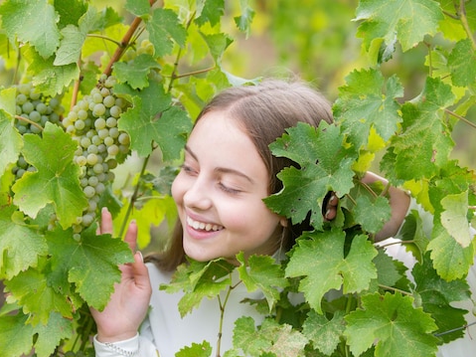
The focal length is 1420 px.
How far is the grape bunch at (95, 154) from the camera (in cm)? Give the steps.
Endpoints: (112, 76), (75, 232)
Real size ~ 18.9 cm
Size in the image = sqrt((112 - 75)**2 + (232 - 76)**2) = 160 px
Depth = focal length * real size / size in the image = 1420 * 18.9 / 160 = 167.7 cm
